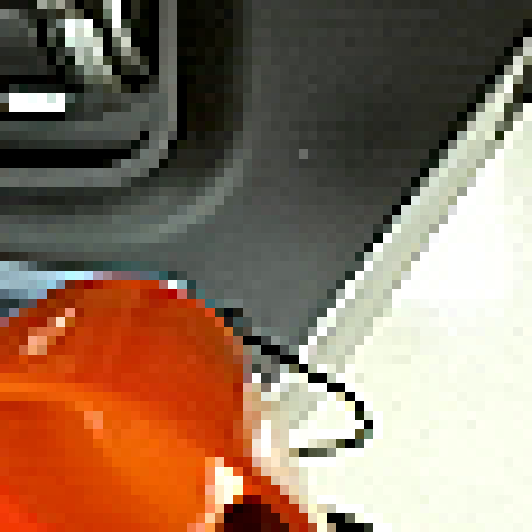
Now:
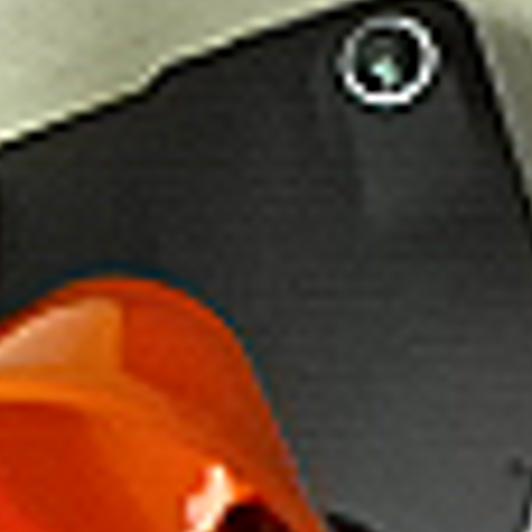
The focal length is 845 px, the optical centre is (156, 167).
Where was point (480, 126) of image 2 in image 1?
out of view
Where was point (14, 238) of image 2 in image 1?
out of view
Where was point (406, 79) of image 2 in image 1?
out of view
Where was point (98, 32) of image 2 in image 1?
out of view
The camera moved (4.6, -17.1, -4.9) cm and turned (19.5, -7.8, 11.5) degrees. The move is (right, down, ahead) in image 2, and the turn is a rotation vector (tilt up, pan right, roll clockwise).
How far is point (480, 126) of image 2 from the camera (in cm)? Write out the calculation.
In image 1: out of view, so can't triangulate
Depth ≈ 47.0 cm
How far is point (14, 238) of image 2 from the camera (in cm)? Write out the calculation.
In image 1: out of view, so can't triangulate
Depth ≈ 67.5 cm
